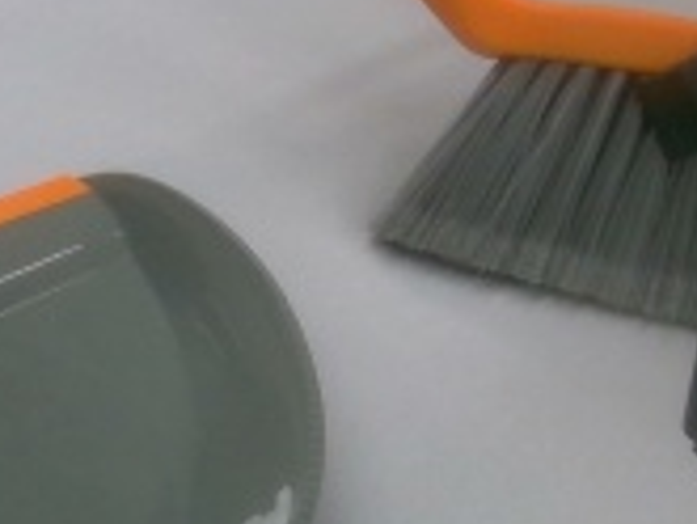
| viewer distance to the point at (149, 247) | 237 mm. |
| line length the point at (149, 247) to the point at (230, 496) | 72 mm. |
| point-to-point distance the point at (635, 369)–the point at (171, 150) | 147 mm. |
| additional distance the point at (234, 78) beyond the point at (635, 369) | 74 mm. |
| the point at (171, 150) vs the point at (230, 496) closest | The point at (230, 496). |
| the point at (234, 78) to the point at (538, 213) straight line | 123 mm. |
